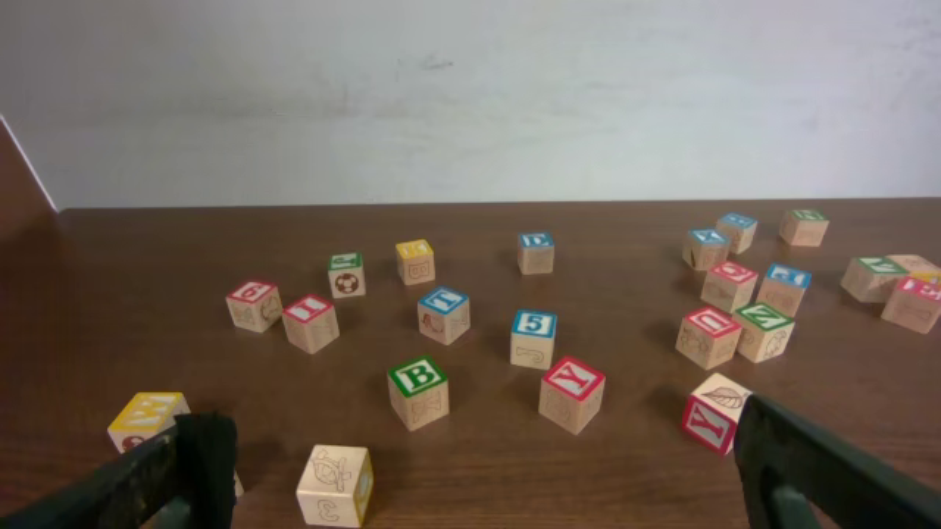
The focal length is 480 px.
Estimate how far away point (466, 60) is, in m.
0.54
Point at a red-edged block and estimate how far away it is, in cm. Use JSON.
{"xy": [574, 382], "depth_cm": 29.9}
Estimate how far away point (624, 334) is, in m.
0.39
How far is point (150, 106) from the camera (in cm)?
56.8
